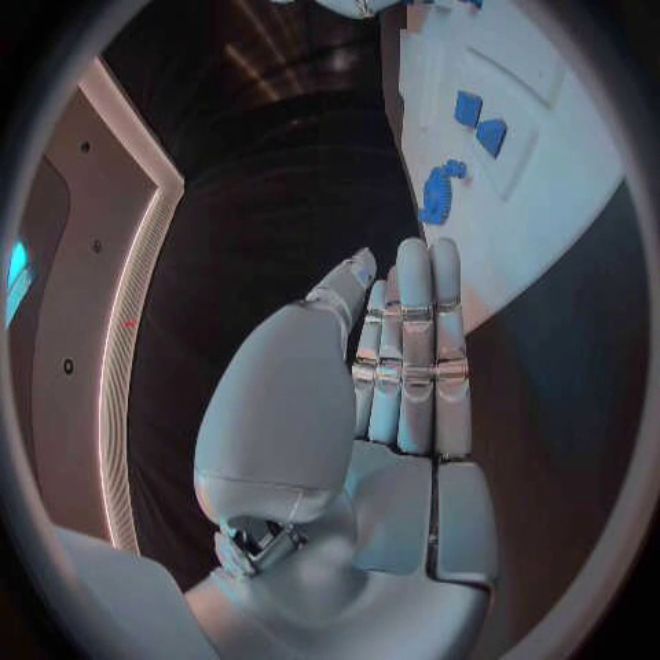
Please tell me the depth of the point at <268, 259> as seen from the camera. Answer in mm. about 769 mm
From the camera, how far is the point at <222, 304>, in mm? about 767 mm
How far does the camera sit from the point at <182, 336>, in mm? about 789 mm
